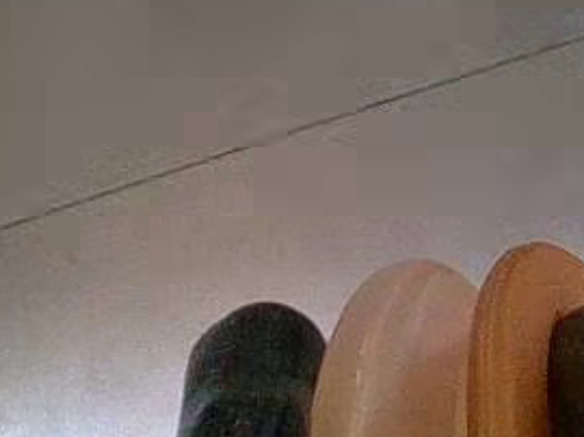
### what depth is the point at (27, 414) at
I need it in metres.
0.697 metres

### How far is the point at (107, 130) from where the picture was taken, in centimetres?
67.4 centimetres

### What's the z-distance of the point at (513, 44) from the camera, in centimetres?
60.0 centimetres

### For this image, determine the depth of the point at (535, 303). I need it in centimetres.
9.9 centimetres

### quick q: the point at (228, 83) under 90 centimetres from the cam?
yes

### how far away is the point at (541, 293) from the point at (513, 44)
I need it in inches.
20.8 inches

